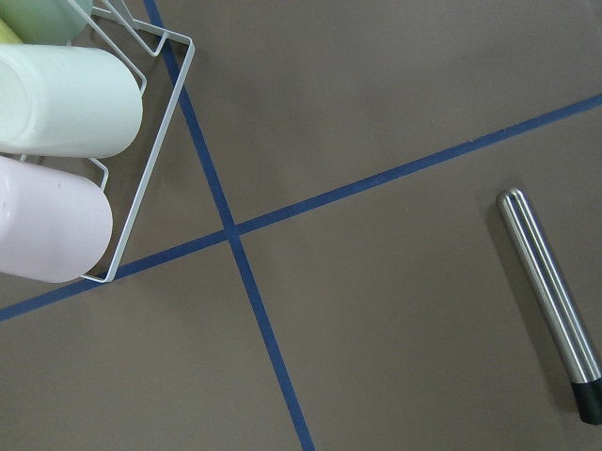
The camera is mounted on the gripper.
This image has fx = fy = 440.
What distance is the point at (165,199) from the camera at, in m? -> 0.39m or so.
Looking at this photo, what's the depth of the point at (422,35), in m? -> Estimated at 0.41m.
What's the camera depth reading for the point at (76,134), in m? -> Depth: 0.26m.
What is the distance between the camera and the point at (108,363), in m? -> Depth: 0.37m.
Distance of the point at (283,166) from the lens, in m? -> It's about 0.40m away.
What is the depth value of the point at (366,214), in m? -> Depth: 0.39m.
